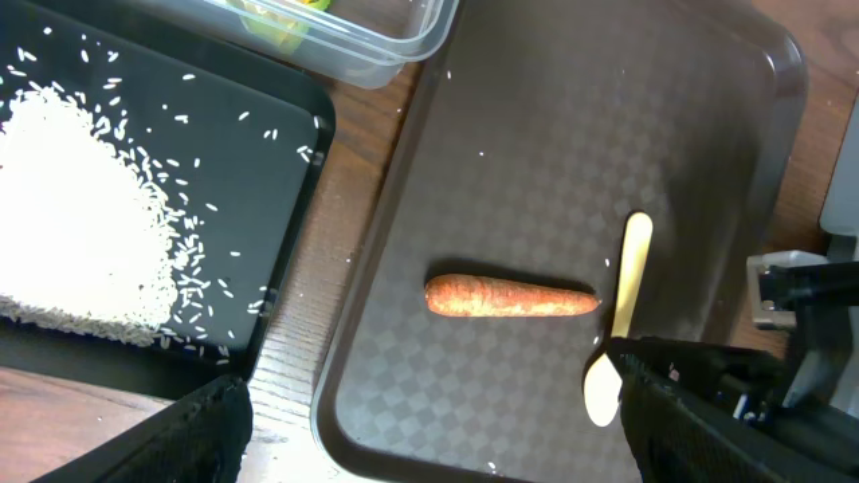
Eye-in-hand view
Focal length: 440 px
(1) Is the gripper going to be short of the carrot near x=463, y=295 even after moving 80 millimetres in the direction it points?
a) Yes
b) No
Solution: a) Yes
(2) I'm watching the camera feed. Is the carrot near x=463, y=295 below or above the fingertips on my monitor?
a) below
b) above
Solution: b) above
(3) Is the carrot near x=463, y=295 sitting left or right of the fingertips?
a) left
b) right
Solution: b) right
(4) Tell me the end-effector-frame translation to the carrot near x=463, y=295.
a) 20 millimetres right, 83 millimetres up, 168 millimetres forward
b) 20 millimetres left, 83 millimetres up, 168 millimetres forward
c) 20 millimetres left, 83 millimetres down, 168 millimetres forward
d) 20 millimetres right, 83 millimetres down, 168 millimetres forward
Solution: d) 20 millimetres right, 83 millimetres down, 168 millimetres forward
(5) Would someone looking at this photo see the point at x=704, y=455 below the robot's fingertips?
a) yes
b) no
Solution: a) yes
